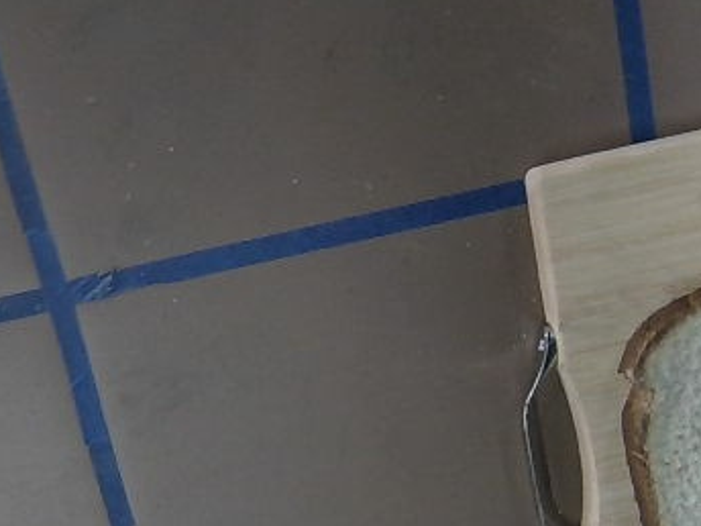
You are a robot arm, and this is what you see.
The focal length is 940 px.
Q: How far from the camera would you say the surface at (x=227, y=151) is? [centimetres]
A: That's 36.4cm.
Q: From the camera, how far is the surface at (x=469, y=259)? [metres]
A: Maybe 0.376m.
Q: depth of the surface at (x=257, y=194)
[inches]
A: About 14.5in.
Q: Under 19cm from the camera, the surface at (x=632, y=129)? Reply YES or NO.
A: NO
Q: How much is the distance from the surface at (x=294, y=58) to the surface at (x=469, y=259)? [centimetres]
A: Approximately 10.3cm.
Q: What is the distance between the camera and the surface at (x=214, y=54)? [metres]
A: Approximately 0.357m.
